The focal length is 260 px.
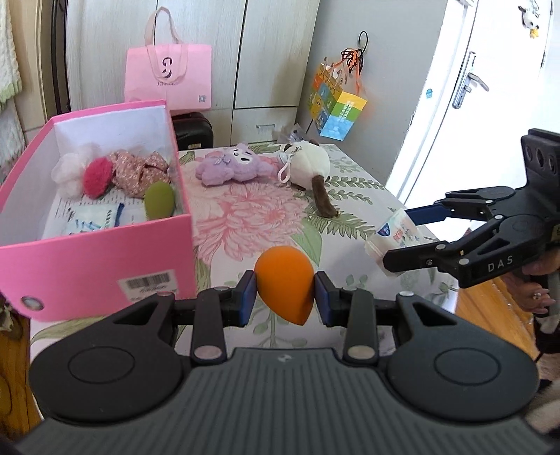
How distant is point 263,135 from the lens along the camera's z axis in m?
1.263

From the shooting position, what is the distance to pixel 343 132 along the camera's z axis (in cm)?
91.5

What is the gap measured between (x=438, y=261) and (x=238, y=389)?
16.7cm

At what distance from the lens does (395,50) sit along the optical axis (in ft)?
2.191

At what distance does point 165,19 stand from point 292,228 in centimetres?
91.6

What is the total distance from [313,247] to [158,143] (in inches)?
11.59

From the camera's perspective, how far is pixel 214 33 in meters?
0.808

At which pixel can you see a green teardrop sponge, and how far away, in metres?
[159,205], 0.292 metres

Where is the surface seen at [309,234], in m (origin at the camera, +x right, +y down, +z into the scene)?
(0.036, 0.024, 0.342)

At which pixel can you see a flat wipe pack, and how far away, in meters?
[93, 219], 0.257 meters

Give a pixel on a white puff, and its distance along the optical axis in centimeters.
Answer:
(68,170), 27.3 centimeters

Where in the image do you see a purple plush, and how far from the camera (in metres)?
(233, 168), 0.379 metres

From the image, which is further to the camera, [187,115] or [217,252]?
[187,115]

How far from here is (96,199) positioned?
12.05 inches

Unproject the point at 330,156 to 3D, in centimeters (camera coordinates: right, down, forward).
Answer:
(10.0, -12.5, 53.5)

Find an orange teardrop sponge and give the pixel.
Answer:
(284, 282)

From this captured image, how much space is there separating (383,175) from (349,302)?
0.823 metres

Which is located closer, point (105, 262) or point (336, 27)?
point (105, 262)

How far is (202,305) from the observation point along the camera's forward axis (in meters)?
0.089

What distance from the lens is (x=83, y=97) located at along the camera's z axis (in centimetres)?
69.5

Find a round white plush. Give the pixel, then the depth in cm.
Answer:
[310,166], 37.7 cm

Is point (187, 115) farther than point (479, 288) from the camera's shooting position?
No

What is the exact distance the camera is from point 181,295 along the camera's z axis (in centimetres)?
21.9
